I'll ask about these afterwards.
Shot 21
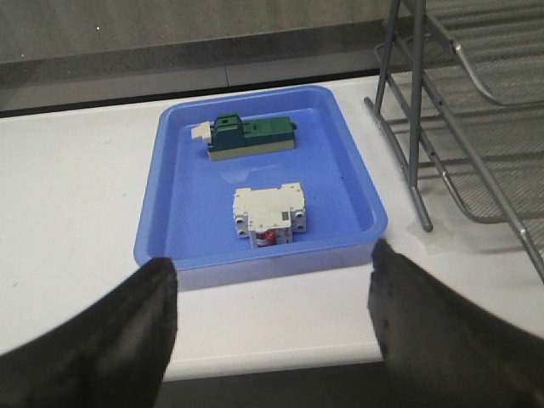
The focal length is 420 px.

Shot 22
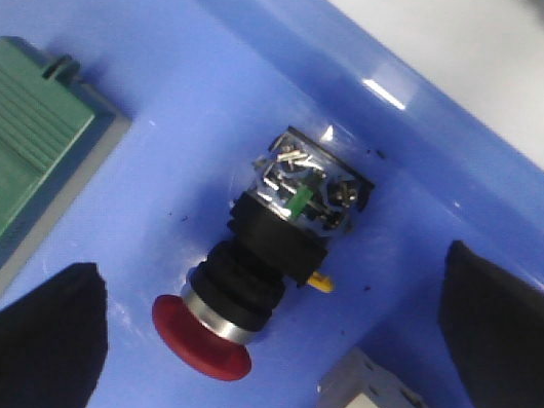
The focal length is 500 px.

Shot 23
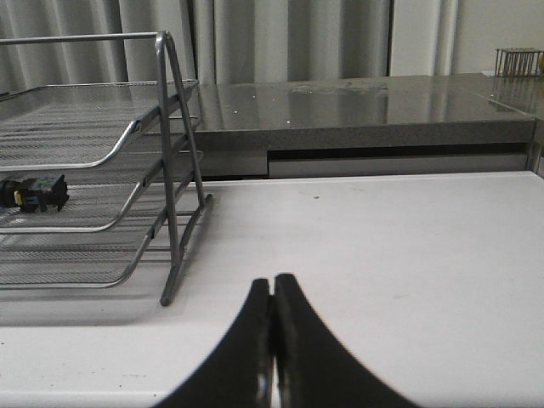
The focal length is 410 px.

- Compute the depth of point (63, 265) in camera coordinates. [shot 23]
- approx. 19.3 in
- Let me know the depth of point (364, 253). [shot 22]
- approx. 6.8 in
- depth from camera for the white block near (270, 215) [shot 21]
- approx. 16.8 in
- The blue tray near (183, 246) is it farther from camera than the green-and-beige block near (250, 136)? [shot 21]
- nope
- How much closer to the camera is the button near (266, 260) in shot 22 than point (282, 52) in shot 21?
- 19.9 in
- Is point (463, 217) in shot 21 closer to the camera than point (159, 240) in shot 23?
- yep
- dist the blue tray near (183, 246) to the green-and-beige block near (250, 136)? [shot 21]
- approx. 6.8 in
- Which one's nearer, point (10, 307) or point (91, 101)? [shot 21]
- point (10, 307)
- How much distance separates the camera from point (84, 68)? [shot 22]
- approx. 6.9 in
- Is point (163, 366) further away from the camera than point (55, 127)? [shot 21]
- nope
